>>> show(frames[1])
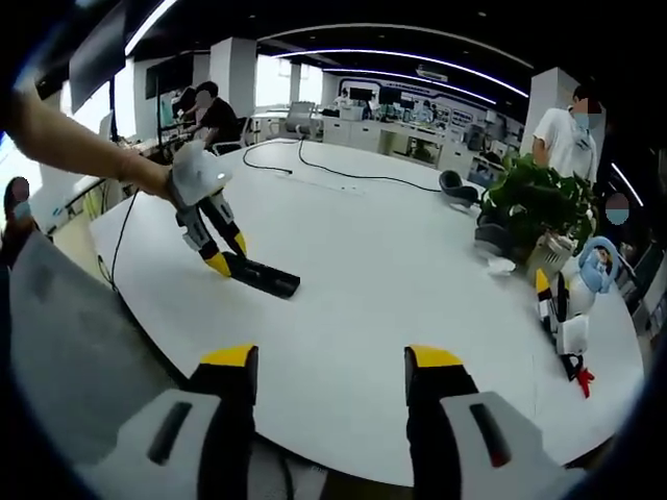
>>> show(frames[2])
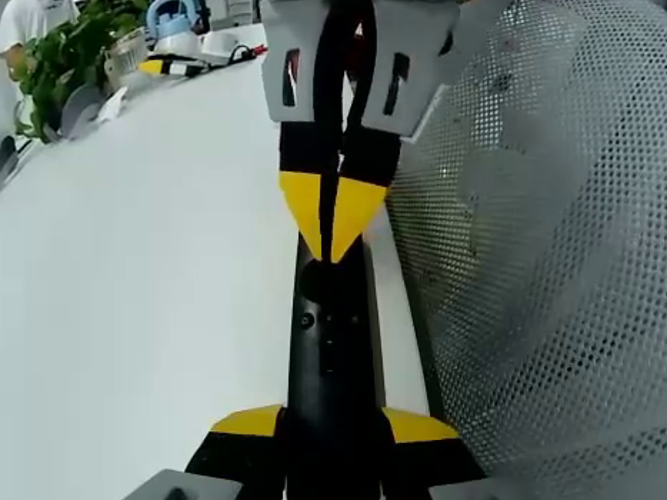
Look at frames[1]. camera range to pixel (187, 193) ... 22 centimeters
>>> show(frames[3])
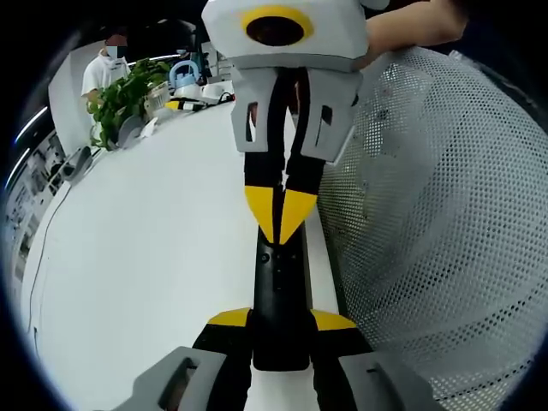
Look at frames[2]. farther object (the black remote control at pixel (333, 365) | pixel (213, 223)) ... pixel (213, 223)
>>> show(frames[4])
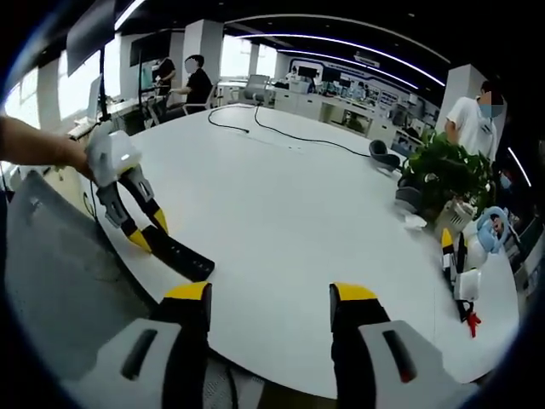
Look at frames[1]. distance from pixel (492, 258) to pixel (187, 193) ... 57 centimeters
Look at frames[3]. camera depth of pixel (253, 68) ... 8 centimeters
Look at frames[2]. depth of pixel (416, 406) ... 12 centimeters
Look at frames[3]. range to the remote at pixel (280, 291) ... 12 centimeters
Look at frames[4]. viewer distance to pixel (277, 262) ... 27 centimeters
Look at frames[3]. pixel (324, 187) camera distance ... 21 centimeters
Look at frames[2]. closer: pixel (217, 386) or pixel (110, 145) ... pixel (217, 386)
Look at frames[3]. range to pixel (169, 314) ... 12 centimeters
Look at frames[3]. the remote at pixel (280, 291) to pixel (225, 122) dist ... 40 centimeters
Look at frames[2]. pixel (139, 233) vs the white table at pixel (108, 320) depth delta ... 5 centimeters
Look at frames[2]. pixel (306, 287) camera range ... 14 centimeters
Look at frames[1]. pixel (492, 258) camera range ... 40 centimeters
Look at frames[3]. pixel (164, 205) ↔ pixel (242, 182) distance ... 11 centimeters
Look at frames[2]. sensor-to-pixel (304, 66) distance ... 9 centimeters
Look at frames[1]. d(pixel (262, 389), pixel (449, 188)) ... 70 centimeters
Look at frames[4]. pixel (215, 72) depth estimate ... 366 centimeters
